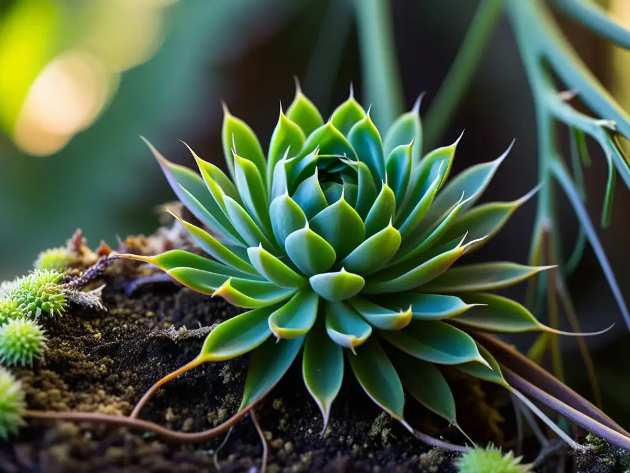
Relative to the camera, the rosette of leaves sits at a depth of 171 mm.
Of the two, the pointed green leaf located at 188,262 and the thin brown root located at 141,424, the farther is the pointed green leaf.
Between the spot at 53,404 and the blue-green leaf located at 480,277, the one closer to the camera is the spot at 53,404.
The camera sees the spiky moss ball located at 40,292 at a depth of 166 mm.
